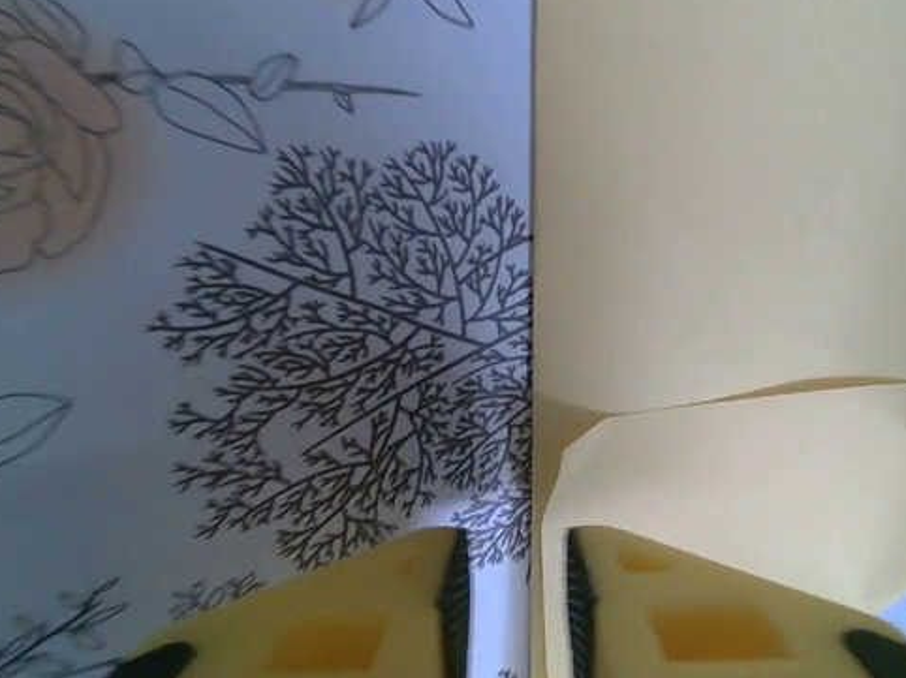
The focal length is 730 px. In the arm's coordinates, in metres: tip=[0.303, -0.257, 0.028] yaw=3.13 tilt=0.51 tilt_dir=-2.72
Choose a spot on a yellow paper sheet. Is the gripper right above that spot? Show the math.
Yellow paper sheet: at (822, 494)
Spot straight below the gripper: (479, 513)
Offset right in the image ≈ 0.067 m
Offset up in the image ≈ -0.014 m, ignoring height (the point only appears above the landing spot because of the viewpoint)
Image right, in the arm's axes = (cos(yaw), sin(yaw)) = (cos(3.13), sin(3.13)) = (-1.000, 0.012)
Image up, in the arm's axes = (-sin(yaw), cos(yaw)) = (-0.012, -1.000)
Move = offset right · image right + offset up · image up = 0.067 · (-1.000, 0.012) + (-0.014) · (-0.012, -1.000) = (-0.067, 0.015) m
New position = tip + move = (0.303, -0.257) + (-0.067, 0.015) = (0.236, -0.242) m
Length of the move = √((-0.067)² + 0.015²) = 0.069 m
Lined up (within 0.02 m)? 0.069 ≥ 0.02, so no
